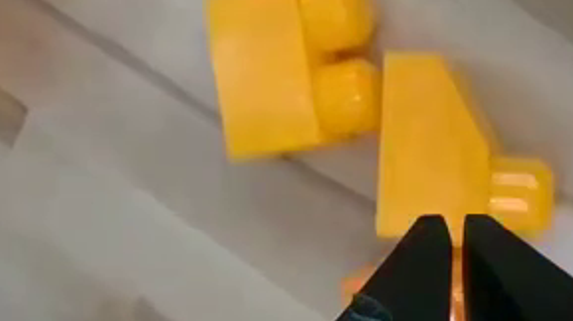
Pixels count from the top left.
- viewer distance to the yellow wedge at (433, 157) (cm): 21.0
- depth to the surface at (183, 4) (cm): 29.1
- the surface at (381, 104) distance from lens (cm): 23.3
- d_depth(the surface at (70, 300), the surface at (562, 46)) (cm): 11.3
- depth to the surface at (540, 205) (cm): 20.3
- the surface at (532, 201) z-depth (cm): 20.3
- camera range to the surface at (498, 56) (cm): 22.7
